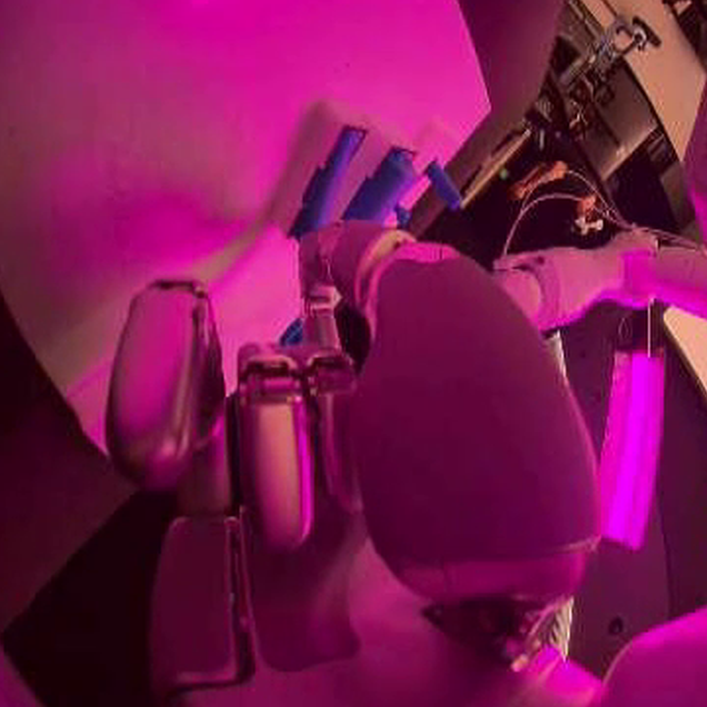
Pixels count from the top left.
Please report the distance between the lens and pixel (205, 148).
~6.5 cm
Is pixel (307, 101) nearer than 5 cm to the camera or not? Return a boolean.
false
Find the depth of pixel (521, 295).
~35.1 cm
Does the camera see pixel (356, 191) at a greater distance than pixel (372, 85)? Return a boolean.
true
